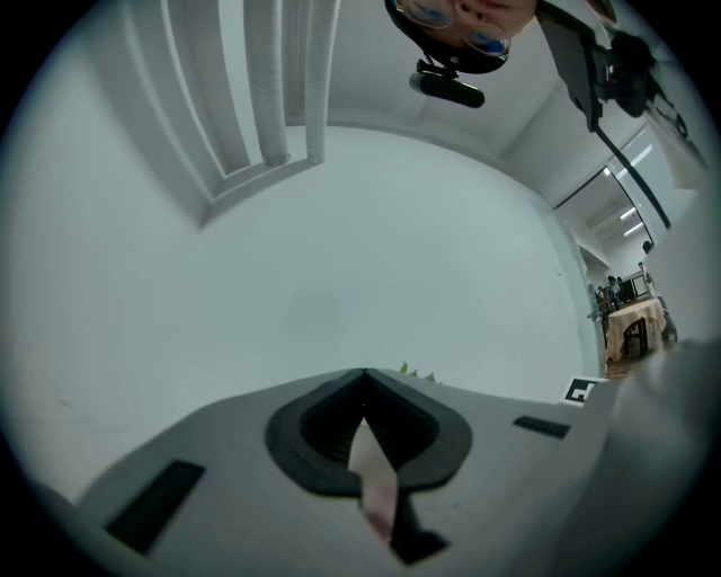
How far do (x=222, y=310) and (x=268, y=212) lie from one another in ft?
1.42

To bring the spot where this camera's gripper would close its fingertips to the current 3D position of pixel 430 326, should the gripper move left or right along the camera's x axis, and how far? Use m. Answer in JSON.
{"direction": "right", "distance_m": 0.242}

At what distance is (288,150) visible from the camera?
2.635 ft

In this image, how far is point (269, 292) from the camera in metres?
0.53

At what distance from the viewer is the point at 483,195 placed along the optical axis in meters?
0.93

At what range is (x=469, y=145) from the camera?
135.7 centimetres

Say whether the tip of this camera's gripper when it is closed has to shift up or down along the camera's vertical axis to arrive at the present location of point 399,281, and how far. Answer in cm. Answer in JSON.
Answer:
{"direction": "up", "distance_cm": 7.2}

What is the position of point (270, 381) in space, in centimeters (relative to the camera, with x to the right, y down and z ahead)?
(-27.2, 28.9, 43.9)

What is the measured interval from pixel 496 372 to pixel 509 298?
368 millimetres

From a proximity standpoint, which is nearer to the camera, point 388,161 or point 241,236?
point 241,236

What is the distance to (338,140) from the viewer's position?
2.939 feet

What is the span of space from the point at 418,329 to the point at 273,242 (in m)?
0.62

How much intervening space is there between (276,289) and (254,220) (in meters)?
0.34

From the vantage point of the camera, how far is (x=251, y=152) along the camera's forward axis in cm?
70.1

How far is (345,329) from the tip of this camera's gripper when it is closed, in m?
0.43

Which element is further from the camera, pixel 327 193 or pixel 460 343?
pixel 327 193

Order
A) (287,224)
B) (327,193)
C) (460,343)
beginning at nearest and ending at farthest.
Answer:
(460,343) → (287,224) → (327,193)

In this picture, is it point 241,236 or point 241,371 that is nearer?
point 241,371

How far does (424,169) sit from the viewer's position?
89.9 cm

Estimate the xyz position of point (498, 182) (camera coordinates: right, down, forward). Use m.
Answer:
(1.173, -0.891, 1.076)

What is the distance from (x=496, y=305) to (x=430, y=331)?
0.38 metres

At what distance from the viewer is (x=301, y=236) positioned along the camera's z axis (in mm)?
619

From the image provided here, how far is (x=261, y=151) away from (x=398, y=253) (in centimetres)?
86.3

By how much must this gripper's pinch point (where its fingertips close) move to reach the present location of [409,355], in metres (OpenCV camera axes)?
(0.153, 0.178, 0.419)

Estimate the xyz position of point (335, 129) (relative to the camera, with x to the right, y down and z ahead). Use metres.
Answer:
(-0.186, -1.133, 0.956)

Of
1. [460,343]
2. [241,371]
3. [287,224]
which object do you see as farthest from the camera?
[287,224]

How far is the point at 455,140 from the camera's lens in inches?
52.91
